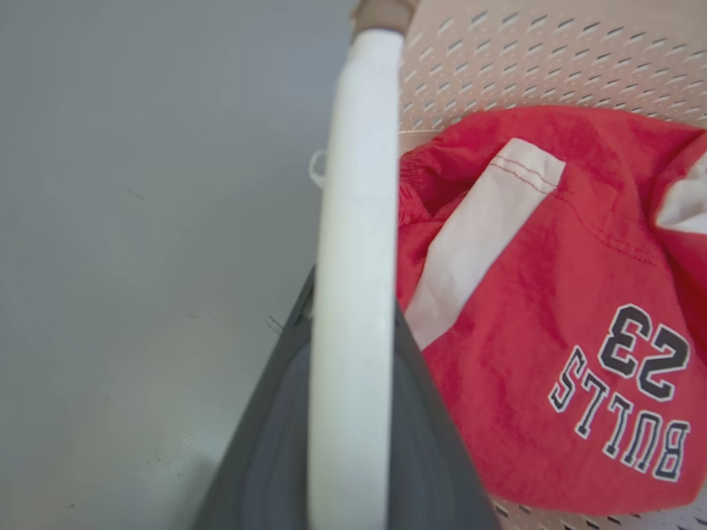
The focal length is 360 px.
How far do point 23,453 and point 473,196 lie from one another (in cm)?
26.6

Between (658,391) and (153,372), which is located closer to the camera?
(658,391)

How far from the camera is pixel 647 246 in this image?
0.152 meters

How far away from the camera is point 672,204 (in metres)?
0.153

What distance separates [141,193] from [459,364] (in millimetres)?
195

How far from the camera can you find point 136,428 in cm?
19.8

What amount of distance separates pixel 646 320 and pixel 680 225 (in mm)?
42

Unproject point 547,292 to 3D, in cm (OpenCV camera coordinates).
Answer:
(7.6, 1.1, 14.4)

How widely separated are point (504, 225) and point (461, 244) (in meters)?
0.019

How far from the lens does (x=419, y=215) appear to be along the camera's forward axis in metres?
0.154

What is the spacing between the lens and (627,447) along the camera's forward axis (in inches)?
5.19

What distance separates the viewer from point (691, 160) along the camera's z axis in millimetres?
162

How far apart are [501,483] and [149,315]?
0.192 metres

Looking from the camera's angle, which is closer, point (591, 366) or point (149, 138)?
point (591, 366)

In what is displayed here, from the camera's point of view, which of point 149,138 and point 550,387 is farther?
point 149,138

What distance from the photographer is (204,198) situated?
214 millimetres

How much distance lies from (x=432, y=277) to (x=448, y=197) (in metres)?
0.044

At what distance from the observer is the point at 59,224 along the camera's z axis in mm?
193

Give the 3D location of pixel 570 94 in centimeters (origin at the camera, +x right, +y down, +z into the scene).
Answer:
(9.3, -7.4, 15.5)

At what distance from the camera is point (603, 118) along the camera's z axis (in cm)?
16.1

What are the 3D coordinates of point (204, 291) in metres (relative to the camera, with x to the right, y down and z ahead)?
(-0.089, 0.016, 0.211)
